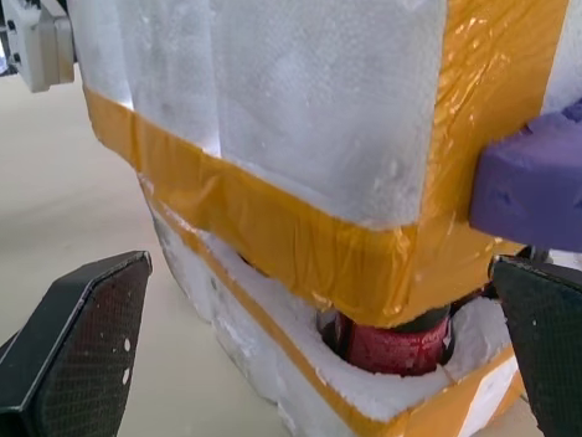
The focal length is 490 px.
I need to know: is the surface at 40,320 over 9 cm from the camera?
No

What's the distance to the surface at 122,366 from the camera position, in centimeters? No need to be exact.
8 cm.

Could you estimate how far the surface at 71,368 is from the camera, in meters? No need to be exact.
Maybe 0.06 m.

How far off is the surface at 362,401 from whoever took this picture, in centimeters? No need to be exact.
Maybe 19 cm.

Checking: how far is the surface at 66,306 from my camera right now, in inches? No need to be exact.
I'd say 3 in.

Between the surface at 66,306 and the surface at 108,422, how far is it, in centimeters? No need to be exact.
approx 2 cm

